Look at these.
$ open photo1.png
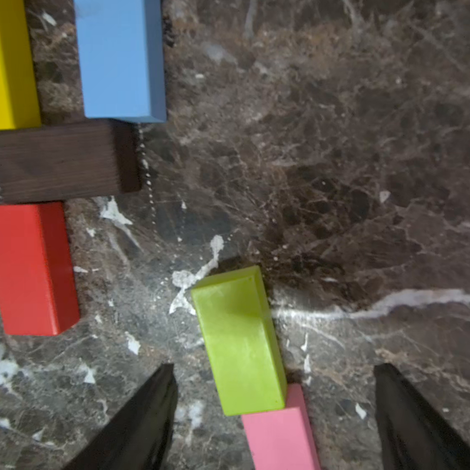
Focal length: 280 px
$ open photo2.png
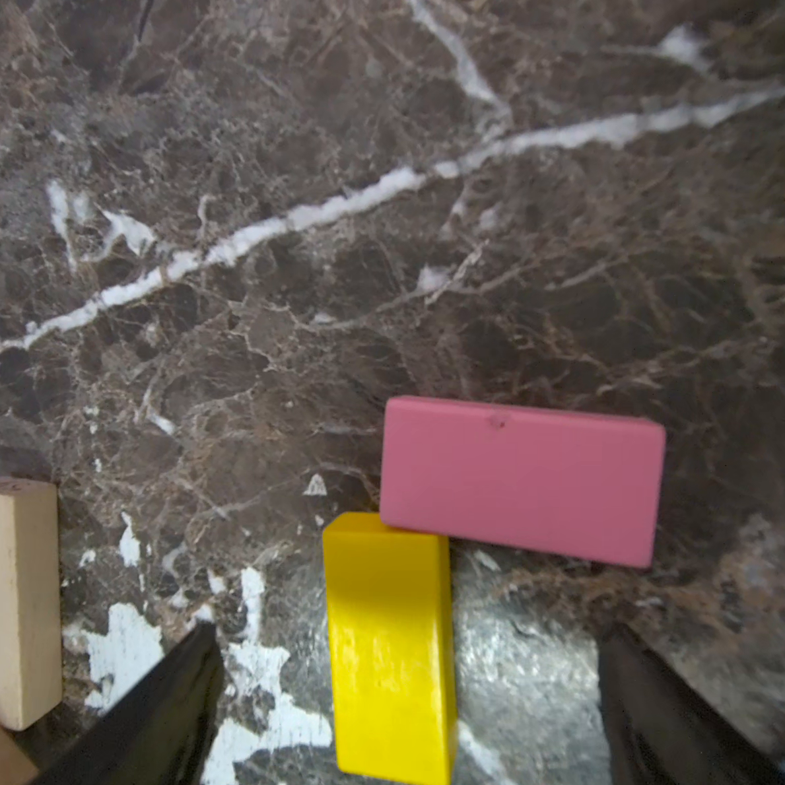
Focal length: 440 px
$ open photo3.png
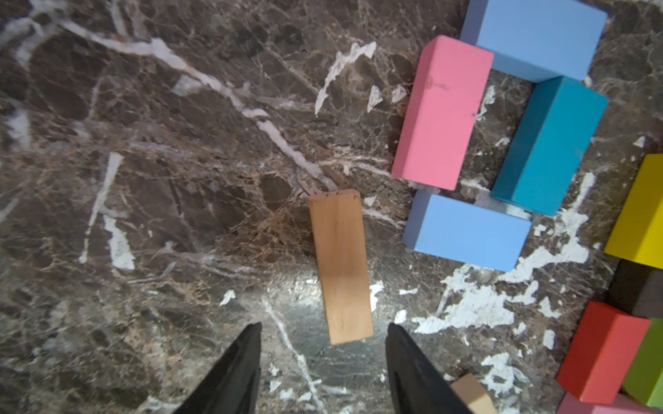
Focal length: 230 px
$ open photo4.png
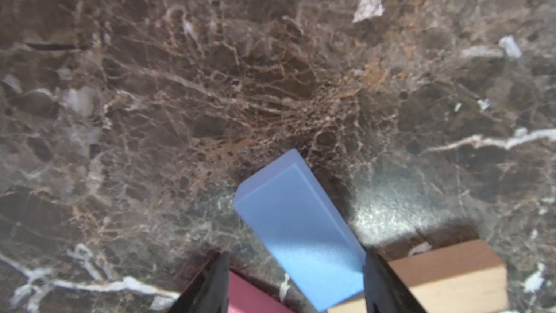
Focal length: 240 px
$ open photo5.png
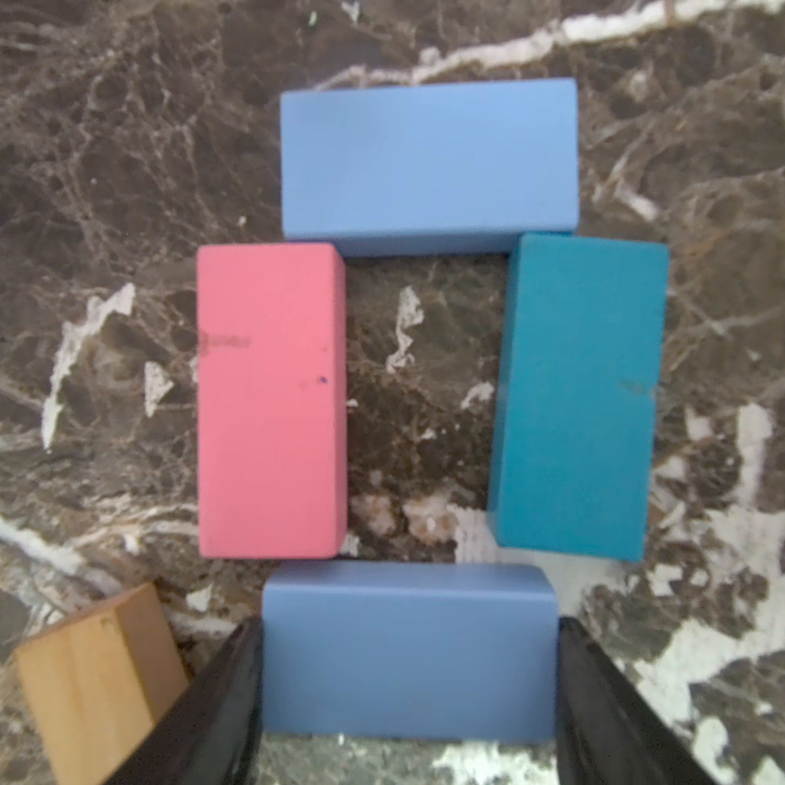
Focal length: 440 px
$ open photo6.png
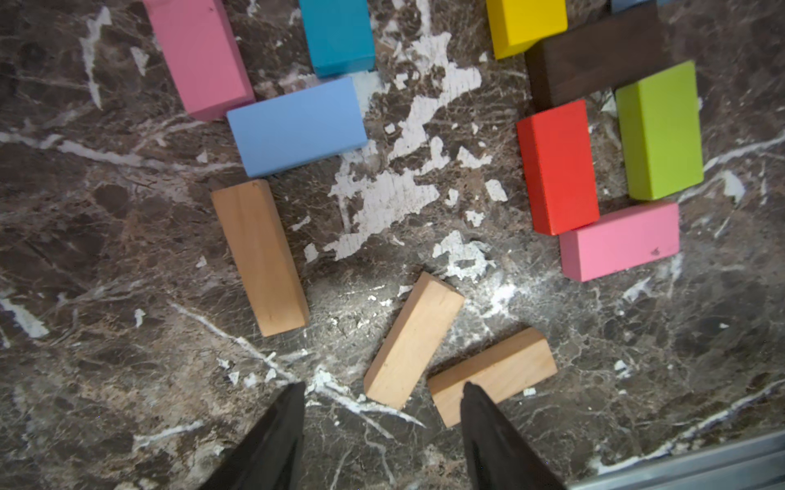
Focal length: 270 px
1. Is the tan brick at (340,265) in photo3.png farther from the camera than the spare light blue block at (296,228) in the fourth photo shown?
Yes
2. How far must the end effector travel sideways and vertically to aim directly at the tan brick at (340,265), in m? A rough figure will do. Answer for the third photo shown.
Right by 0.01m, up by 0.01m
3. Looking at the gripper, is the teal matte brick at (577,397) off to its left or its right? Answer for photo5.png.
Right
